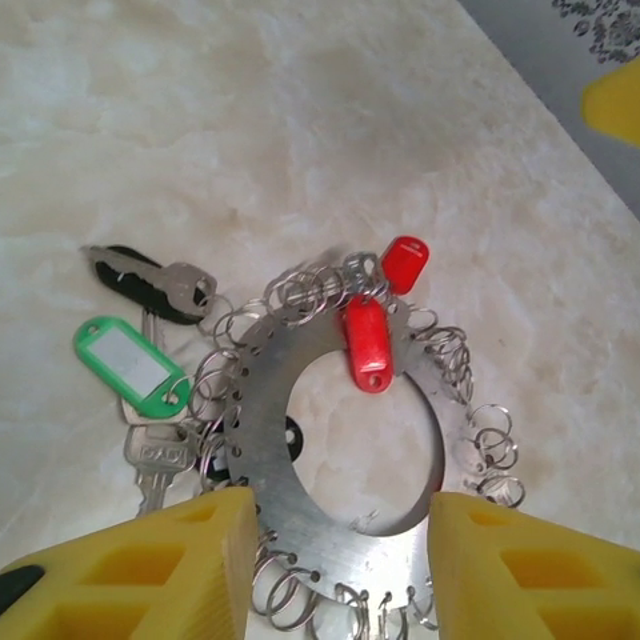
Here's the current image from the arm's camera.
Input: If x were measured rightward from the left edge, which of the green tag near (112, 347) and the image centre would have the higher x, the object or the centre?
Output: the centre
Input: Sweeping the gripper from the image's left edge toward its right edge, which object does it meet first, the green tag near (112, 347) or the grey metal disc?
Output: the green tag
